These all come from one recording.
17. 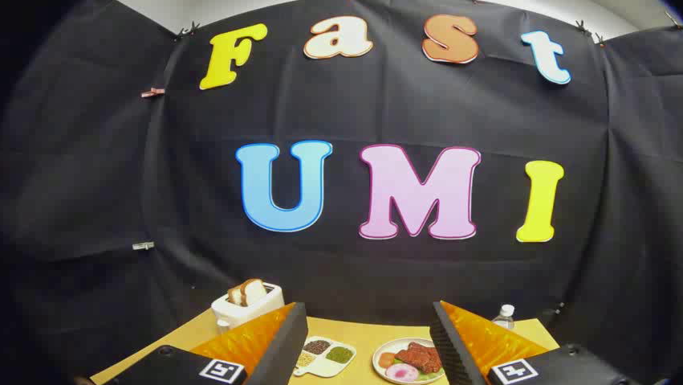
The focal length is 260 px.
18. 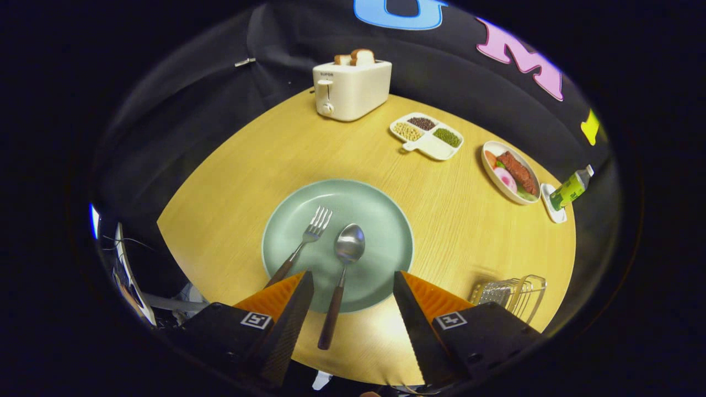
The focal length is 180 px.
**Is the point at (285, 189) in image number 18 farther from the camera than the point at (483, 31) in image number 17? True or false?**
false

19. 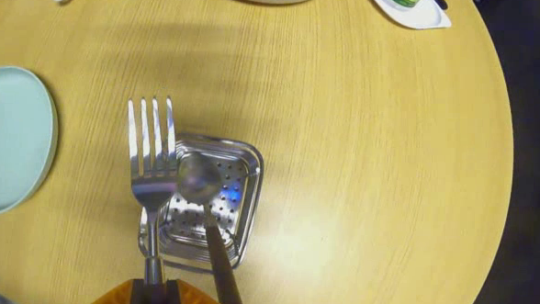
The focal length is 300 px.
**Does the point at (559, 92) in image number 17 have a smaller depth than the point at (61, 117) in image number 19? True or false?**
false

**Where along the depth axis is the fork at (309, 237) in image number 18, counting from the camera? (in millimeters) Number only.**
242

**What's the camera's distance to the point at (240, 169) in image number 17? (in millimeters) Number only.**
888

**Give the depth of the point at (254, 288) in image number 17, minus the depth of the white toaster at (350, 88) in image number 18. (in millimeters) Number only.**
358

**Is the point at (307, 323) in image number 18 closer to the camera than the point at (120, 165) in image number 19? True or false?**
true

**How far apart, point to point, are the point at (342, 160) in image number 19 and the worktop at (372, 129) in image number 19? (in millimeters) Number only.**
55

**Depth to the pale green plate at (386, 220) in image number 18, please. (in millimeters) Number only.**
258

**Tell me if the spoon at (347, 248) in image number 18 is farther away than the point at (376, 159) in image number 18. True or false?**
false

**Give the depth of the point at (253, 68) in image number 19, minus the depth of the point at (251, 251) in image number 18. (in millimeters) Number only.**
87

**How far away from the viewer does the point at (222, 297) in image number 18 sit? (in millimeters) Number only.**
185

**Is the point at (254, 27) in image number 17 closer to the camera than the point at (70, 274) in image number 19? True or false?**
false

